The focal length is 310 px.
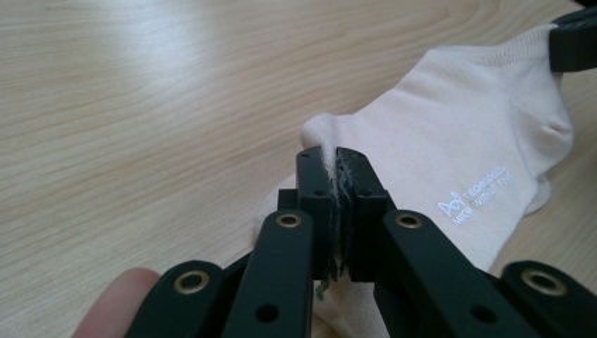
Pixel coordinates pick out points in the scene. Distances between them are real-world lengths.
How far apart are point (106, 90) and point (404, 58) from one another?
211 millimetres

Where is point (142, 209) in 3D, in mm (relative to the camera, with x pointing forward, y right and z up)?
(136, -69, -18)

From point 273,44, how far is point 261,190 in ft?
0.41

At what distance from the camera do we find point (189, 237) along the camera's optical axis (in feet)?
0.43

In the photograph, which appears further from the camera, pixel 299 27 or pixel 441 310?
pixel 299 27

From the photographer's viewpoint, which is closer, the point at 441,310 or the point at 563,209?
the point at 441,310

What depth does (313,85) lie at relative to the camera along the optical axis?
0.20m

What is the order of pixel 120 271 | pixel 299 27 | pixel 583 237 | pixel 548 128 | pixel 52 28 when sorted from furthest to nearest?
pixel 299 27, pixel 52 28, pixel 583 237, pixel 548 128, pixel 120 271

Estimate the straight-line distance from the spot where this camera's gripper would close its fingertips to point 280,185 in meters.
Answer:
0.04

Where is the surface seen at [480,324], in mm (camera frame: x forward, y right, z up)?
(46, 28, -24)

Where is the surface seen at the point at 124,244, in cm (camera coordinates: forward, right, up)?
(12.6, -7.2, -3.2)

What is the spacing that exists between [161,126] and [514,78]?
18.7cm

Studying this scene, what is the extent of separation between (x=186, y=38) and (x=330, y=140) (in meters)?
0.15

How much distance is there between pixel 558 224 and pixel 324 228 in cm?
17.0

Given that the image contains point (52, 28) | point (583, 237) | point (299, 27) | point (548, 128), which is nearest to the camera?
point (548, 128)

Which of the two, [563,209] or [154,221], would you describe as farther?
[563,209]

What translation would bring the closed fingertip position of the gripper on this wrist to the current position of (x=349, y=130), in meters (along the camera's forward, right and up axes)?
(0.016, 0.012, 0.023)

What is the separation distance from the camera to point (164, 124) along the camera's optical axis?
0.16 metres

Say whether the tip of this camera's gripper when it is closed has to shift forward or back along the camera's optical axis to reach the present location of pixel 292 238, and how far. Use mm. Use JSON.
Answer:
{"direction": "back", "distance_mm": 45}

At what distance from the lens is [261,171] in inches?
6.24

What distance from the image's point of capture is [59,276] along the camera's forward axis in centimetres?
11.6

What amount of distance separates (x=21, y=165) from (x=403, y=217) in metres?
0.17

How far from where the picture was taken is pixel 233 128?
0.17 meters

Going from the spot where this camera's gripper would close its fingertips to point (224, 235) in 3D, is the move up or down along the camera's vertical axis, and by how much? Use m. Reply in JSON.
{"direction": "down", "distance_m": 0.024}

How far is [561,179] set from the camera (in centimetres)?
19.4

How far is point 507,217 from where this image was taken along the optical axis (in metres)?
0.12

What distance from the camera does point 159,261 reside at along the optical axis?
0.12 meters
